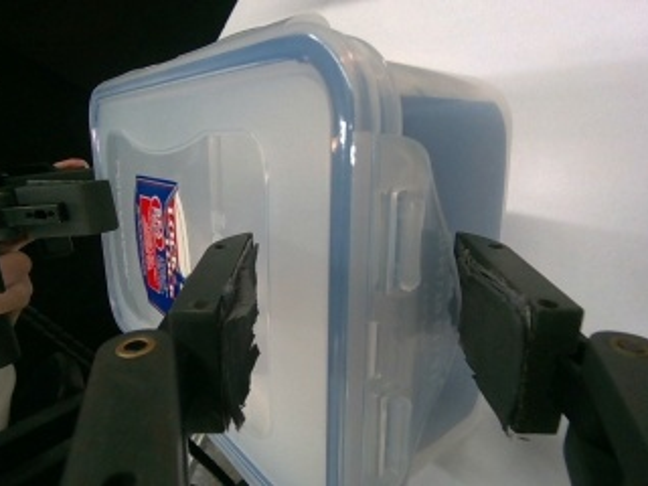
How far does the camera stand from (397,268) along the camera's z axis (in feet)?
0.257

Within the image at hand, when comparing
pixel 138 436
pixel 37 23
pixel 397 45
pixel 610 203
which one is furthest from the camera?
pixel 37 23

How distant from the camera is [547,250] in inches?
5.95

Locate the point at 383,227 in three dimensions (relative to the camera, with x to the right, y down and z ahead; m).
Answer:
(0.010, -0.003, 0.076)

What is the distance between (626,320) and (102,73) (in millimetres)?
1201

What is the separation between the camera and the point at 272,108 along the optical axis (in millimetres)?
95

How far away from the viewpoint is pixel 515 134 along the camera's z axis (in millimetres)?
175

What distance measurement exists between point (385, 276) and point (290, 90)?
0.042m

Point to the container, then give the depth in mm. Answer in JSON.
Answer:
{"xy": [294, 130], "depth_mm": 89}

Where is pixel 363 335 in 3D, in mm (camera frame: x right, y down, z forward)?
(7, 17, 80)

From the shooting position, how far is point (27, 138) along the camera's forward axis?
3.267ft

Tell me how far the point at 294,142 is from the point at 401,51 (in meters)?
0.178

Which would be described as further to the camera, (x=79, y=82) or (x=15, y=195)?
(x=79, y=82)

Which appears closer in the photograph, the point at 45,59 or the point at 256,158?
the point at 256,158

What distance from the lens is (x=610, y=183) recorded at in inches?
5.72

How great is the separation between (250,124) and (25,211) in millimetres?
147

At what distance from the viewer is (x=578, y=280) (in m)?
0.141

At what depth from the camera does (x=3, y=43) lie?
0.958 metres
